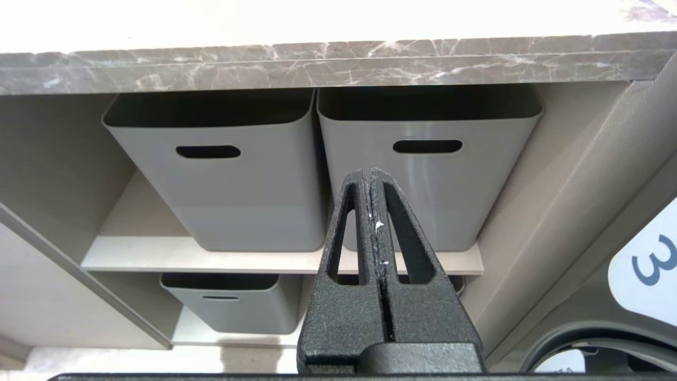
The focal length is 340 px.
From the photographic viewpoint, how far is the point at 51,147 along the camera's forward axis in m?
0.533

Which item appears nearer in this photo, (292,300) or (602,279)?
(602,279)

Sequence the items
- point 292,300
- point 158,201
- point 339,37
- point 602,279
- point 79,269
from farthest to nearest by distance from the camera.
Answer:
point 292,300 > point 158,201 > point 79,269 > point 602,279 > point 339,37

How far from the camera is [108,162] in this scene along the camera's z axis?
0.657 m

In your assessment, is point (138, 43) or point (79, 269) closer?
point (138, 43)

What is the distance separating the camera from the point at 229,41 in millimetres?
241

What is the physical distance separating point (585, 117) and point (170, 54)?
1.161 feet

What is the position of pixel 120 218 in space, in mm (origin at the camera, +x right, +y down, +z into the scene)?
(-437, 50, 667)

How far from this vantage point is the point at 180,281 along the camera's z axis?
71.9 centimetres

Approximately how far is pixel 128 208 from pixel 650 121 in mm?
799

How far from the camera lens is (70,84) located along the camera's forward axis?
0.270m

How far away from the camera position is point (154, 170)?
1.440 feet

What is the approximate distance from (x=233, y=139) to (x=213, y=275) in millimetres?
449

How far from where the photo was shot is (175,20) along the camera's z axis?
273 mm

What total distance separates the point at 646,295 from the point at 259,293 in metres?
0.600

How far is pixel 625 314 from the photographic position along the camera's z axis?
0.267 meters

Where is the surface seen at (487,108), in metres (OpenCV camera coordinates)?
(0.181, -0.105, 0.420)

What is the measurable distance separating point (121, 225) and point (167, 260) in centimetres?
13.9

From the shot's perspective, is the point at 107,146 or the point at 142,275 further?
the point at 142,275

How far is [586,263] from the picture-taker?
0.383 m

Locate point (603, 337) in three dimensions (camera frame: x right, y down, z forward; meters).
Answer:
(0.228, 0.125, 0.293)

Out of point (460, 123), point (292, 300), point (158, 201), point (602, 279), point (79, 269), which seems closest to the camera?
point (602, 279)

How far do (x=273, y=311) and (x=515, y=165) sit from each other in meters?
0.582
